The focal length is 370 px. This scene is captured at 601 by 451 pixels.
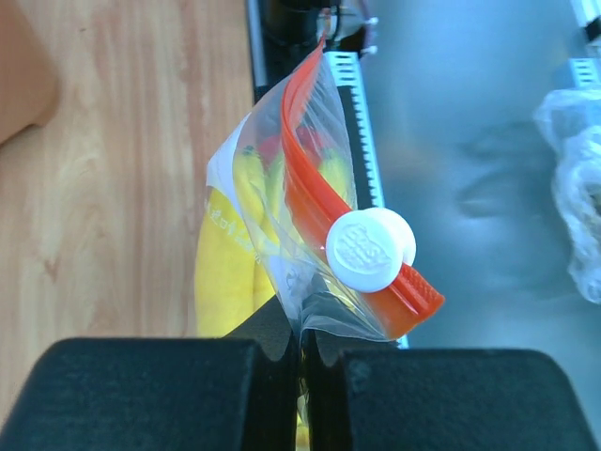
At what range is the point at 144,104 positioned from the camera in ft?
1.289

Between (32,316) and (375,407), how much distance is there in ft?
1.299

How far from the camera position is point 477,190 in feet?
1.482

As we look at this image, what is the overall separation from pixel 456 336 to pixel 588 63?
46.3cm

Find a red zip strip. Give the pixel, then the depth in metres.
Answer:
(315,202), 0.084 metres

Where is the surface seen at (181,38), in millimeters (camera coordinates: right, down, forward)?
(-145, -219, 420)

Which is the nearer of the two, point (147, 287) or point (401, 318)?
point (401, 318)

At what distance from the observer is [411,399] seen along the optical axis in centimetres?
3.0

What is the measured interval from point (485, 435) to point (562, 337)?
0.508 metres

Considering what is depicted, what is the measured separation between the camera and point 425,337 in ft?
1.291

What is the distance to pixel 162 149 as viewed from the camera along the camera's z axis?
0.386m

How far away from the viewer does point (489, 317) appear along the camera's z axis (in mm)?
416

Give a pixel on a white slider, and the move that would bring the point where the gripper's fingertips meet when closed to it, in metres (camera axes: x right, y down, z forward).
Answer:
[369,249], offset (0.012, -0.017, -0.083)

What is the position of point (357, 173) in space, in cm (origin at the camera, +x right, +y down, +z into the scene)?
(5.8, -6.3, 42.1)

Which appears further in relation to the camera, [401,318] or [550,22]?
[550,22]

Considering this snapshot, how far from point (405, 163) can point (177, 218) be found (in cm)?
26.8

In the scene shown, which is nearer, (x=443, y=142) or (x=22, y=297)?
(x=22, y=297)

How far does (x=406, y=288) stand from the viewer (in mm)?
68

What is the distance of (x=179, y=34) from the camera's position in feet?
1.379
